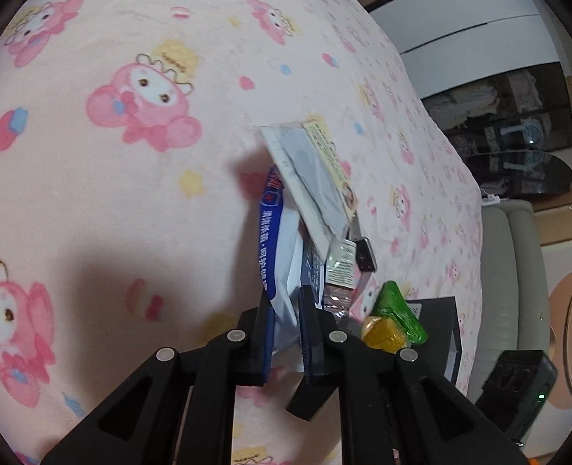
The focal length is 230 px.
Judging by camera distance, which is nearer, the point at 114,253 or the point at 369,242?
the point at 114,253

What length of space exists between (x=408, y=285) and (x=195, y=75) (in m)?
0.43

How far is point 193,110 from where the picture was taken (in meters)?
0.14

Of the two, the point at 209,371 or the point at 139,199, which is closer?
the point at 209,371

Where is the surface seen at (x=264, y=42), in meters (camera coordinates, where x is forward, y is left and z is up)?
(0.192, 0.024, 0.211)

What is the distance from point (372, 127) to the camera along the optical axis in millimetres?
324

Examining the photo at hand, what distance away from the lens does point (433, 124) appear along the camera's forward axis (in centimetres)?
85.3

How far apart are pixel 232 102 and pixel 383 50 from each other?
0.76 m

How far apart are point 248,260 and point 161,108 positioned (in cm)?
12.2

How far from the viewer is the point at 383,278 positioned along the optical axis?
29.5cm

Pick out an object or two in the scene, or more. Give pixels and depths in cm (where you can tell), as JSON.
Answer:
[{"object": "yellow card", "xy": [313, 175]}, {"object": "black box", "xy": [436, 315], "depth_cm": 27.2}, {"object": "packed corn toy", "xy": [388, 325], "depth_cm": 23.1}, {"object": "dark cabinet", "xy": [511, 111]}, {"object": "grey sofa", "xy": [511, 288]}]

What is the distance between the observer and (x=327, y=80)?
0.855 feet

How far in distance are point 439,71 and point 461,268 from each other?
4.731 ft

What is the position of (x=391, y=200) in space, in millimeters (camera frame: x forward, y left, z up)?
(338, -166, 50)

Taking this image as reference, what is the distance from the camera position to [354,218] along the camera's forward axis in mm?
258

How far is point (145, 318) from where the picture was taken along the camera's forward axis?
0.11m

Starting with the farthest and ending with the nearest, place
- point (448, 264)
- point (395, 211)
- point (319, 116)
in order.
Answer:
point (448, 264), point (395, 211), point (319, 116)

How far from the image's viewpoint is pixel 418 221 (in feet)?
1.38
